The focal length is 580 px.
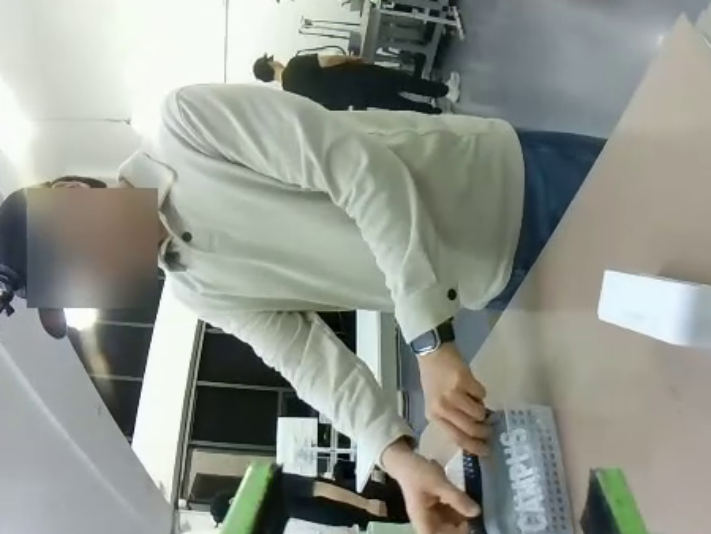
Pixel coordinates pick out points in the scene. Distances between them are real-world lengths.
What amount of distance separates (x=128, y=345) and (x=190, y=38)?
319.2cm

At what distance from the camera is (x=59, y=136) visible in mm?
4794

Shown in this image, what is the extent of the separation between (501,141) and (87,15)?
13.813ft

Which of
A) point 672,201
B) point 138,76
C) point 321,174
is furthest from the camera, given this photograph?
point 138,76

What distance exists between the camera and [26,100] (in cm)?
443.8

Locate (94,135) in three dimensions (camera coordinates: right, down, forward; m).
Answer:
(-2.397, -1.229, 4.843)

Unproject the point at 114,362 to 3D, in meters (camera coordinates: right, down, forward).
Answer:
(-2.547, 0.968, 5.662)

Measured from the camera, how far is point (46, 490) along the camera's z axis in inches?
146.48

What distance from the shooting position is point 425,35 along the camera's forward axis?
4.388m

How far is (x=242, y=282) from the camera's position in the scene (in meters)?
0.943

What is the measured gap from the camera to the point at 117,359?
18.620ft

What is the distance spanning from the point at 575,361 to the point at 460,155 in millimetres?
371

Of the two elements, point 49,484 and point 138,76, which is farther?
point 138,76

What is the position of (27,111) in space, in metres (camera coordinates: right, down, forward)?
(-2.969, -1.441, 4.525)

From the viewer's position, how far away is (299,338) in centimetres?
100.0

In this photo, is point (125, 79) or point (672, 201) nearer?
point (672, 201)

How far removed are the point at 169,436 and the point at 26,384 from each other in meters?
2.180

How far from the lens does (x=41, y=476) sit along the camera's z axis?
3690 millimetres

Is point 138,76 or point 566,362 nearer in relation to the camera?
point 566,362

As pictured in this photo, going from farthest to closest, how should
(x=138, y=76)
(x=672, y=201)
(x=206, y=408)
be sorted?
1. (x=206, y=408)
2. (x=138, y=76)
3. (x=672, y=201)

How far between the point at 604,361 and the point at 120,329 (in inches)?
226.89

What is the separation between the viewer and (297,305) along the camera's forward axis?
1.003 metres

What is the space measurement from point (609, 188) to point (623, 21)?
6.113 feet
